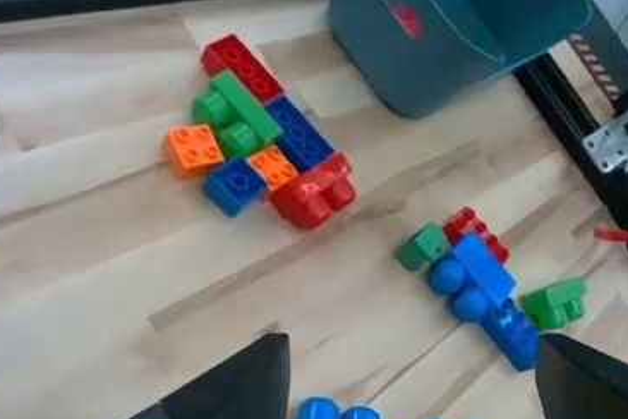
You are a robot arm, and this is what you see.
> Can you tell if the blue two-stud block at x=235, y=184 is to the right of your hand?
no
> In terms of the image's left and right, which way does the chunky blue brick at x=304, y=146 go to reach the larger blue block at x=510, y=330?
right
> With respect to the image's vertical axis, is the larger blue block at x=510, y=330 displaced down or up from the blue two-stud block at x=235, y=184?
down
> Which direction on screen, down or up, brings the larger blue block at x=510, y=330 to the chunky blue brick at x=304, y=146?
up
> Along the gripper's pointing axis, does a displacement of 20cm bring the fingertips beyond the plane level with the chunky blue brick at x=304, y=146?
no
